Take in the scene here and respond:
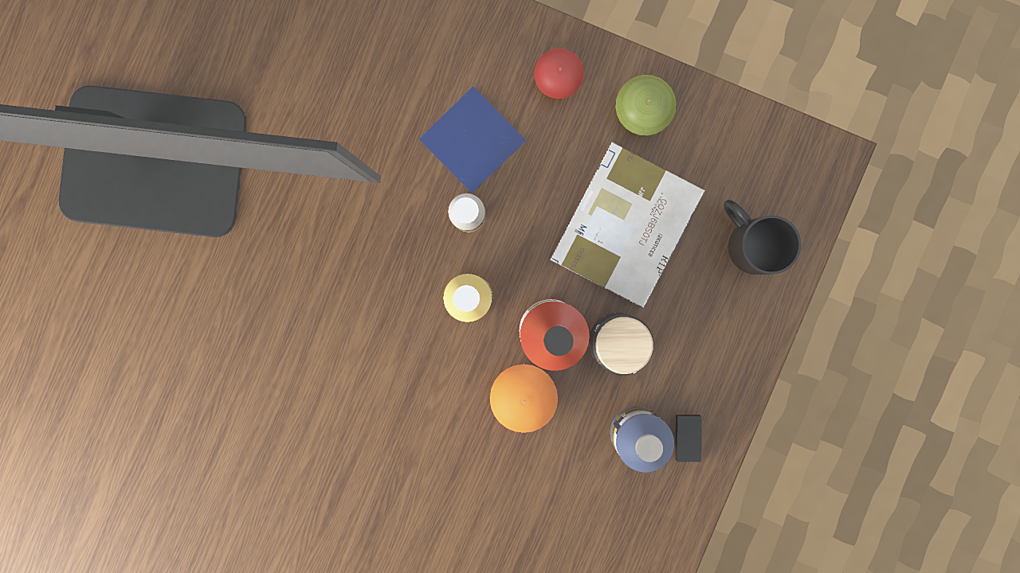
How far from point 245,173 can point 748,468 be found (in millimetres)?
1154

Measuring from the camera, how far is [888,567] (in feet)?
7.665

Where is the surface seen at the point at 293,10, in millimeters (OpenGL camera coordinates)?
(-269, 343, -1605)

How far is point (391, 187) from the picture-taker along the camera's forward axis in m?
1.607

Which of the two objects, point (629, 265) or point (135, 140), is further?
point (629, 265)

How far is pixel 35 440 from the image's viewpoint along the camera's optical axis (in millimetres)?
1609

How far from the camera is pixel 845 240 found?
2.332 m

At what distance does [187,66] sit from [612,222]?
22.12 inches

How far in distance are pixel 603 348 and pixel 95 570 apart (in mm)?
696

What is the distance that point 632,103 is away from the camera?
1.543 m

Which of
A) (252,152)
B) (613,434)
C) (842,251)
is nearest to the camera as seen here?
(252,152)

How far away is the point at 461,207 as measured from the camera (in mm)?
1507

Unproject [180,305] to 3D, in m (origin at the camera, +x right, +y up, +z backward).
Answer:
(-0.410, -0.023, -1.608)

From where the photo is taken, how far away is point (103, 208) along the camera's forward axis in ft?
5.240

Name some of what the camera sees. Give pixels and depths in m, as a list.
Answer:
- bottle [467,212]: 1.507 m
- box [627,224]: 1.580 m

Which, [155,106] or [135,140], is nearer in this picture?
[135,140]

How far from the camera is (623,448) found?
149.6 cm

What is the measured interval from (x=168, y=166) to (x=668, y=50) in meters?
1.057
